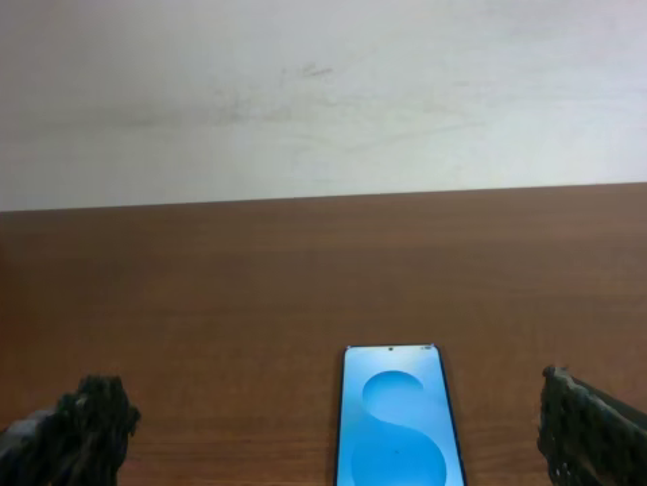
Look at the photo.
> Tell me the distance from the viewpoint to the phone at (398, 419). In centimeters, please. No need to be exact.
About 28 centimetres.
> Range to the surface at (201, 267)? In centimeters, please. No need to be exact.
About 49 centimetres.
> Tell me the distance from the camera to the pale wall at (337, 93). In centimeters, please. No need to be exact.
About 56 centimetres.
> How much is the distance from the phone at (398, 419) to the pale wall at (337, 93)? In centimeters, please. No need to be exact.
About 41 centimetres.
> depth of the surface at (2, 436)
In centimeters, please. No need to be exact.
About 7 centimetres.
> From the camera, how far is the surface at (376, 134)? In centimeters, please. No need to be exact.
About 58 centimetres.
